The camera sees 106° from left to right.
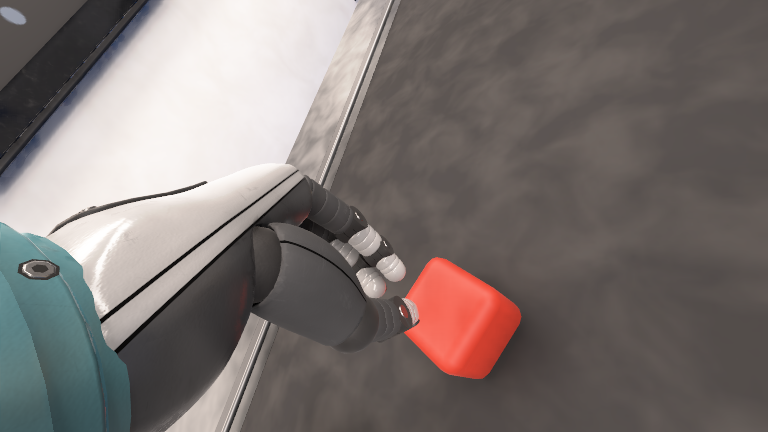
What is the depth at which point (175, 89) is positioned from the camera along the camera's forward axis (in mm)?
1879

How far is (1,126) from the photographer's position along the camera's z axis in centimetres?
128.5

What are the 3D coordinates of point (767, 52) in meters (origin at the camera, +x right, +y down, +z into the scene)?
(0.250, -0.107, 0.191)

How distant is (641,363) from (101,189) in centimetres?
222.5

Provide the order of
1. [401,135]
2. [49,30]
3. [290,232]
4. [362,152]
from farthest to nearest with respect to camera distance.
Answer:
1. [49,30]
2. [362,152]
3. [401,135]
4. [290,232]

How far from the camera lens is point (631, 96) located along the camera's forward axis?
0.233 m

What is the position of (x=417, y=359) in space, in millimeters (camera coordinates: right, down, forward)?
(28, 120, 246)

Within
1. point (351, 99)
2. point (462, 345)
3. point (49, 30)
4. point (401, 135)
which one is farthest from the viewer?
point (49, 30)

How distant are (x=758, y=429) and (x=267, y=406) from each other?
1.243ft

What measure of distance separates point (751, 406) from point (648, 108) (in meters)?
0.192

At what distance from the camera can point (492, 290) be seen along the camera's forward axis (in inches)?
7.03

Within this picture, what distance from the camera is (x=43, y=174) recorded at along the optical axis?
144.8 cm

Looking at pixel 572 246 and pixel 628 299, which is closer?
pixel 628 299

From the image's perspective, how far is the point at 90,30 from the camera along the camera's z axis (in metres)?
1.510

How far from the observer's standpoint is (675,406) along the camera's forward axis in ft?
0.493

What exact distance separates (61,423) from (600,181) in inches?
10.91

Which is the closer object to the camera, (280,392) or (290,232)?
(290,232)

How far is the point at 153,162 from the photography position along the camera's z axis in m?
1.777

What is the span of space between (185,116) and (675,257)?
2.373 m

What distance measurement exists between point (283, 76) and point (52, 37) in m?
1.328

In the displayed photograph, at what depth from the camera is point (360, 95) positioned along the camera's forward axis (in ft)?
1.846

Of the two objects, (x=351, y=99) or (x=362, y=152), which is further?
(x=351, y=99)

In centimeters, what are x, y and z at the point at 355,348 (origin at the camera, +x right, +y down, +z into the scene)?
(-1.0, 4.8, 10.6)
